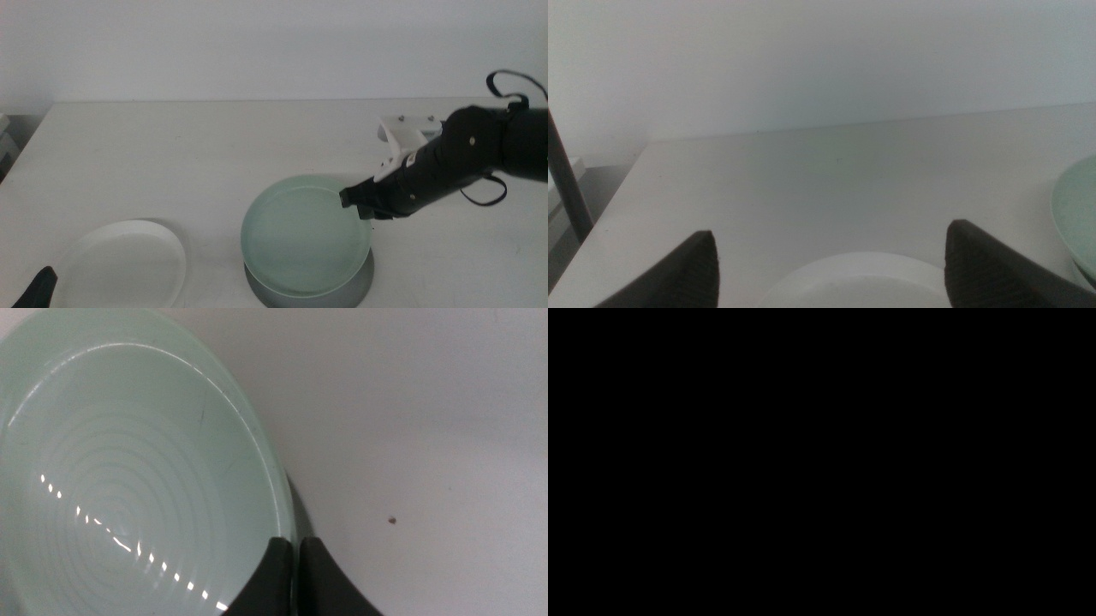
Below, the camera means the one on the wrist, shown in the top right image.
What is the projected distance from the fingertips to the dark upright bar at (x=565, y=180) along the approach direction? Something like 27.1 cm.
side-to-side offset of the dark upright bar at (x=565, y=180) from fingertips About 27.2 cm left, I think.
